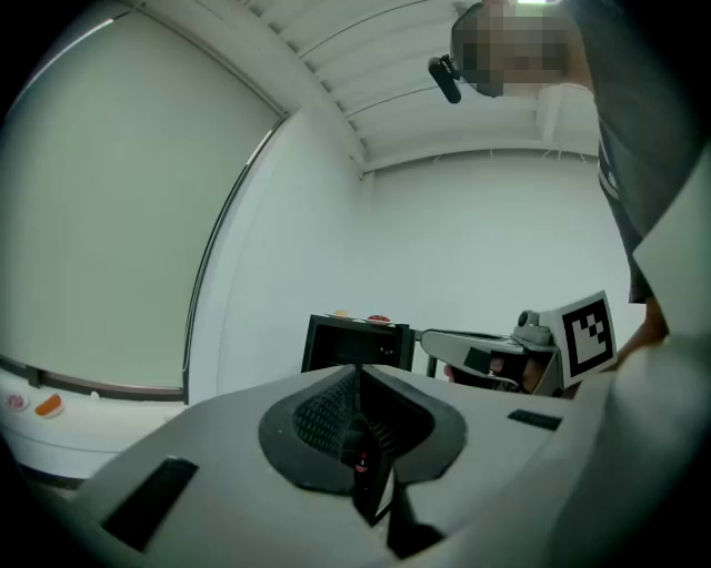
What distance separates pixel [458, 212] from the camera?
Approx. 122.9 centimeters.

Please identify which of pixel [494, 200] and pixel [418, 334] is nearest the camera.
Pixel [418, 334].

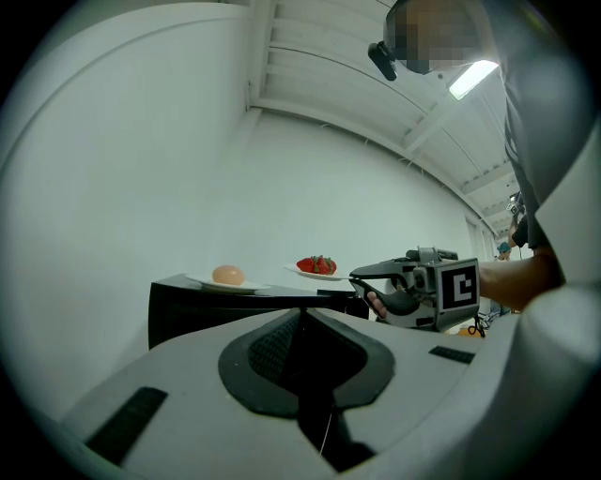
What distance separates pixel [404, 145] from the camera?
Approx. 142.5 centimeters.

Please identify which of pixel [183, 187] and pixel [288, 106] is nearest the camera.
Pixel [183, 187].

